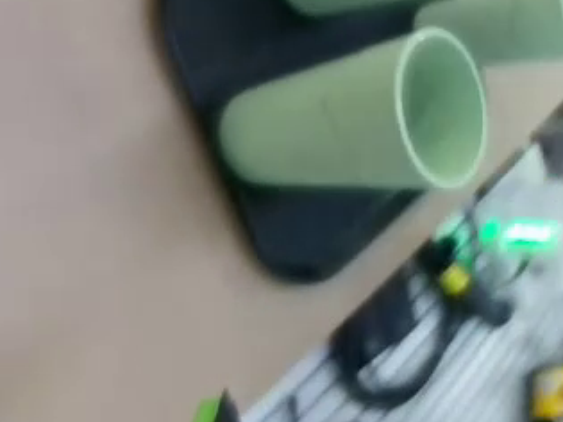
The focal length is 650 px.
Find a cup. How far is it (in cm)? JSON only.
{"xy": [390, 117], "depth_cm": 32.2}
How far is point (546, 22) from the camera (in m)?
0.51
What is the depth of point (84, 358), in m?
0.34
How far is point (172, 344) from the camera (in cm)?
38.8
